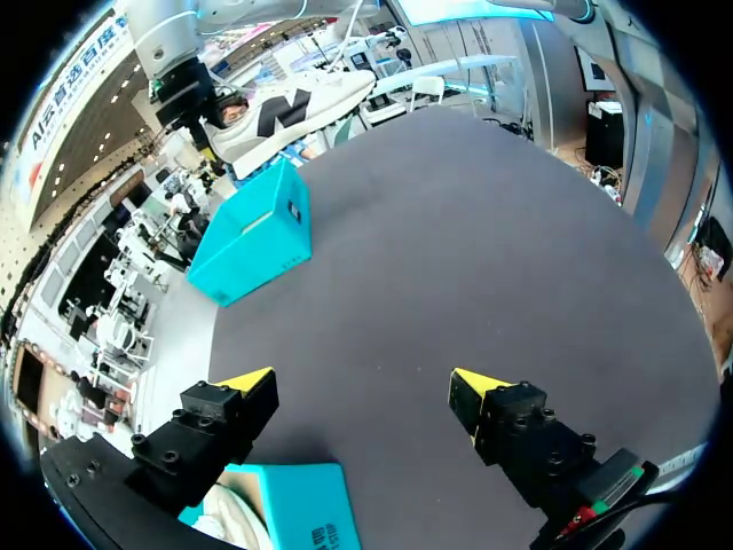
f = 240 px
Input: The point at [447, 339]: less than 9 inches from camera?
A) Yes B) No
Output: B
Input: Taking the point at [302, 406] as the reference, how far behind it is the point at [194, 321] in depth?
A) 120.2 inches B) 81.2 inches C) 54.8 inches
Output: B
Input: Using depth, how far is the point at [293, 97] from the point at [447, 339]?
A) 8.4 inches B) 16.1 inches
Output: B
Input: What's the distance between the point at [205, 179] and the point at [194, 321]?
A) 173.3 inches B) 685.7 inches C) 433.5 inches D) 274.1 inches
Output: A
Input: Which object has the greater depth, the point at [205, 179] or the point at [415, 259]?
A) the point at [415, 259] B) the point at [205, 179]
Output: B
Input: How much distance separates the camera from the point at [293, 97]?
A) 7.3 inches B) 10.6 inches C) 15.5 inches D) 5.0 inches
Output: B
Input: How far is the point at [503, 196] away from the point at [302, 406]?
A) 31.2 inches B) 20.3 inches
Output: B
